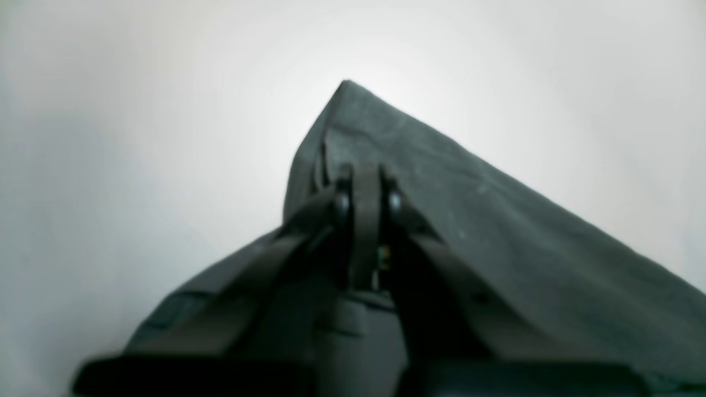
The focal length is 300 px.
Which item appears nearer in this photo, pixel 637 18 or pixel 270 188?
pixel 270 188

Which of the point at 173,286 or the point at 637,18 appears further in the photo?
the point at 637,18

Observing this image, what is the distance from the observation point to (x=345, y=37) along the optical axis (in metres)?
0.184

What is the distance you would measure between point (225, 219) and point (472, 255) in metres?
0.139

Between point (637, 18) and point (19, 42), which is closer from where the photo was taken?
point (19, 42)

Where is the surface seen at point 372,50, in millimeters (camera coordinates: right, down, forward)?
(8, -94, 185)

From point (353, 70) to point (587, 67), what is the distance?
17.1 centimetres

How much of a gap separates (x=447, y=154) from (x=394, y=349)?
11.5cm

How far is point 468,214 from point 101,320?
0.196 m

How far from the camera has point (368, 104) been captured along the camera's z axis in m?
0.176

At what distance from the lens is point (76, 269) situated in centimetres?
14.2

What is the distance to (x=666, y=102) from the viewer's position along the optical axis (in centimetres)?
22.2

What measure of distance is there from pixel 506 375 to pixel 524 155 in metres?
0.186

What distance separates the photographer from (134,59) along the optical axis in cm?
16.0

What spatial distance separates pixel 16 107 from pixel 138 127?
5.8 centimetres

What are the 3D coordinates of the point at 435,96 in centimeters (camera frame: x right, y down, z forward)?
(4.8, -6.6, 18.9)

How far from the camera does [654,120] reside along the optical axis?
0.218 metres

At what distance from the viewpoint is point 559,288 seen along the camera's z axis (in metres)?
0.179

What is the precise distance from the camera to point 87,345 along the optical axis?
0.138 m

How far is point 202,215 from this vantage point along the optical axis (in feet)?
0.510

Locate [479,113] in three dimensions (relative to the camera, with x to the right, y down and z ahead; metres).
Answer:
(0.078, -0.057, 0.193)
